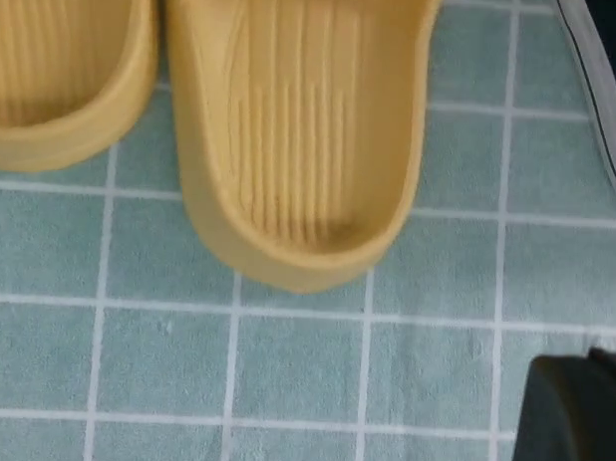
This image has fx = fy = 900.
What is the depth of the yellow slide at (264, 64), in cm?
30.1
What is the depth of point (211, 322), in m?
0.320
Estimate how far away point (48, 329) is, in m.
0.317
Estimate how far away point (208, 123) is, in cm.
29.2
